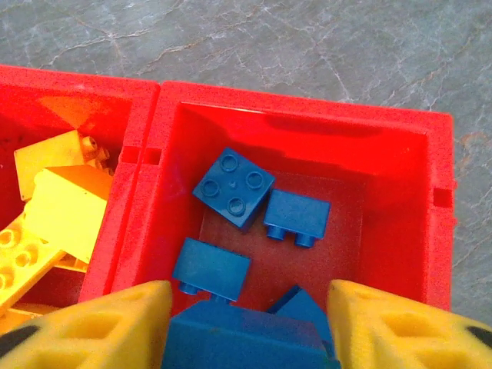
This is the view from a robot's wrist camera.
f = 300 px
Q1. If a person has spotted the yellow brick at pixel (x=65, y=209), is looking rightward in the picture the right advice for finding the blue brick at pixel (x=205, y=267)?
(A) yes (B) no
A1. A

Q2. Would shifting the gripper slightly leftward, as seen by the camera, bring it nearer to the yellow brick at pixel (x=65, y=209)?
(A) yes (B) no
A2. A

